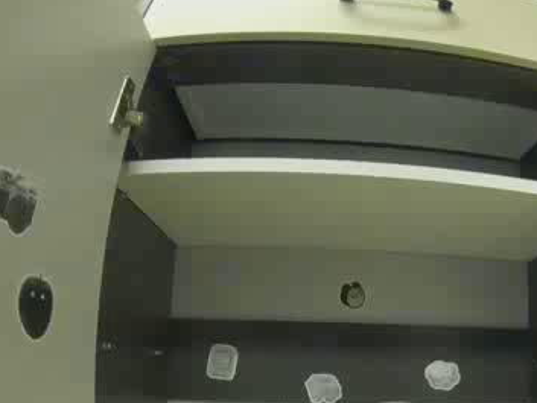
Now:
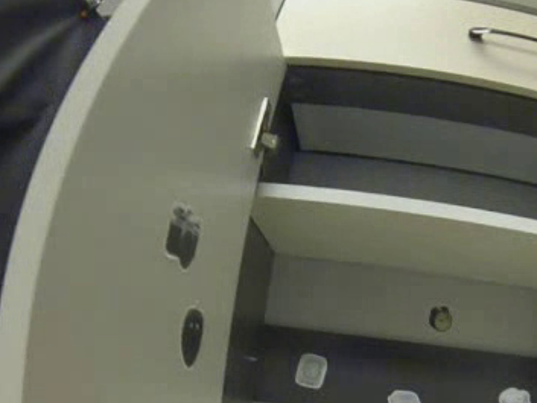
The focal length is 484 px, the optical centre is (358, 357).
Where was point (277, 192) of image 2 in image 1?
[149, 168]
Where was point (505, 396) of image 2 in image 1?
[431, 370]
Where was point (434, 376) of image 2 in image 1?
[351, 355]
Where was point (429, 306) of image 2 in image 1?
[340, 283]
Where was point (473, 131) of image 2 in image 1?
[361, 96]
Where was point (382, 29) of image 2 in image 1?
[252, 3]
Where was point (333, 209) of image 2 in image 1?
[207, 179]
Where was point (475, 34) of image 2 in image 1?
out of view
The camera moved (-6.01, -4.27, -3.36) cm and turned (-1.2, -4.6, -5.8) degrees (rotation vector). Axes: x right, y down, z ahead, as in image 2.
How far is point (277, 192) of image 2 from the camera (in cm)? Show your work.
In image 1: (149, 168)
Lens distortion: too large to triangulate
Estimated depth ≈ 40.3 cm
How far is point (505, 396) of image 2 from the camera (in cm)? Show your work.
In image 1: (431, 370)
Lens distortion: too large to triangulate
Estimated depth ≈ 64.2 cm
